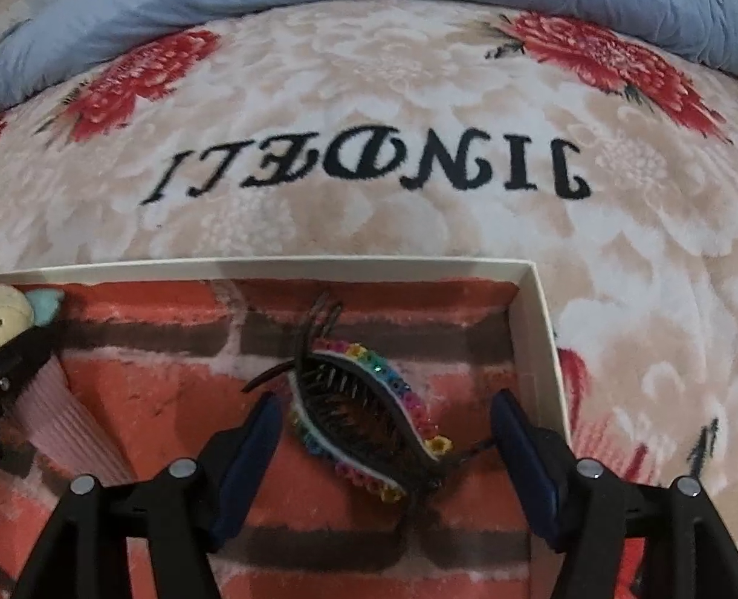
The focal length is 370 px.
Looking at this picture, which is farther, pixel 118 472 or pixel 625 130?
pixel 625 130

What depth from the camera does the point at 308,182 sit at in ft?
0.625

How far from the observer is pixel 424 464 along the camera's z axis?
0.304 feet

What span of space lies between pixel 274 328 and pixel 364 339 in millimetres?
37

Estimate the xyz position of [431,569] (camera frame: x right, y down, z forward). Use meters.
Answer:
(0.020, 0.093, 0.102)

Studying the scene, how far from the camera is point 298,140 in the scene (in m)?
0.211

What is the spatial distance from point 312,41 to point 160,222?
0.239 meters

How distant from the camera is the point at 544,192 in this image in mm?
182

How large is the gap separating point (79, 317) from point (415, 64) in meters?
0.292

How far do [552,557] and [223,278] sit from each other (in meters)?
0.157

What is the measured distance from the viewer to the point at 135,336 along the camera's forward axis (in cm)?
15.1

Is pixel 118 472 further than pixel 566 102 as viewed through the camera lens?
No

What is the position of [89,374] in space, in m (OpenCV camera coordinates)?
(-0.136, 0.037, 0.141)

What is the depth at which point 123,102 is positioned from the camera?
290mm

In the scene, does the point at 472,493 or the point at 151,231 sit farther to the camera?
the point at 151,231

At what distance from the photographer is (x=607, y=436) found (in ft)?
0.397

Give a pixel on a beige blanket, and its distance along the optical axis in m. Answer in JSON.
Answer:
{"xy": [442, 110], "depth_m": 0.217}

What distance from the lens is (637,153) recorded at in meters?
0.193
